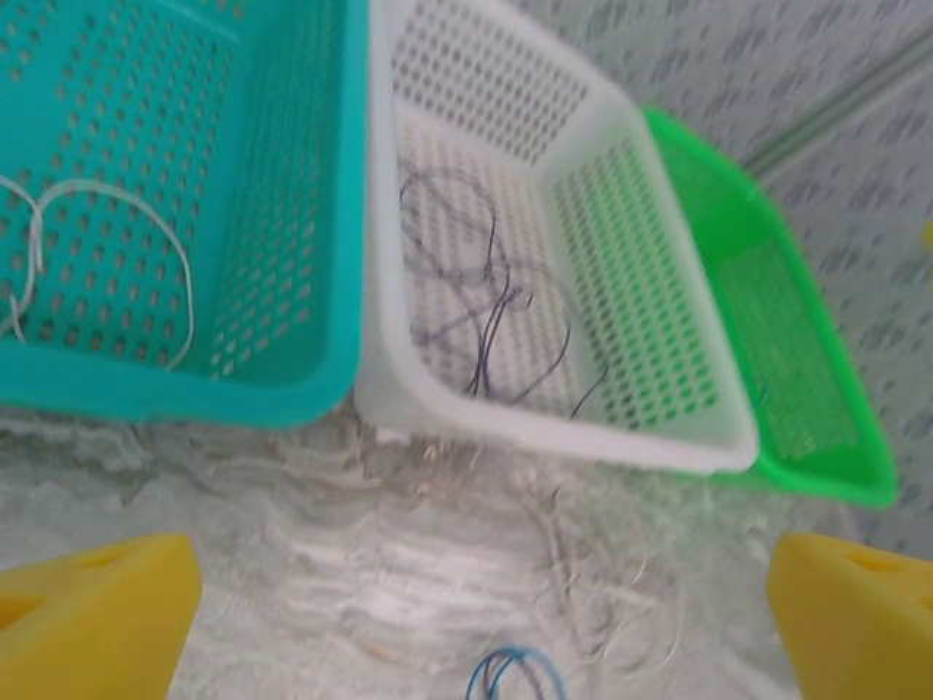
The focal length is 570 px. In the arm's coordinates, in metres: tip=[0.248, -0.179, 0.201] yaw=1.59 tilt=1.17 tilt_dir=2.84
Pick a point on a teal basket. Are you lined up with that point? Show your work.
Teal basket: at (219, 110)
Spot straight below the gripper: (189, 669)
Error right in the picture ~ -0.070 m, ignoring height (the point only appears right of the landing spot because of the viewpoint)
Error up in the picture ~ 0.293 m
Picture right, in the arm's axes = (cos(yaw), sin(yaw)) = (cos(1.59), sin(1.59)) = (-0.019, 1.000)
Picture up, in the arm's axes = (-sin(yaw), cos(yaw)) = (-1.000, -0.019)
Move = error right * picture right + error up * picture up = -0.070 * (-0.019, 1.000) + 0.293 * (-1.000, -0.019) = (-0.292, -0.076) m
New position = tip + move = (0.248, -0.179) + (-0.292, -0.076) = (-0.044, -0.255) m
Length of the move = sqrt((-0.292)**2 + (-0.076)**2) = 0.302 m
Lined up (within 0.02 m)? 0.302 >= 0.02, so no
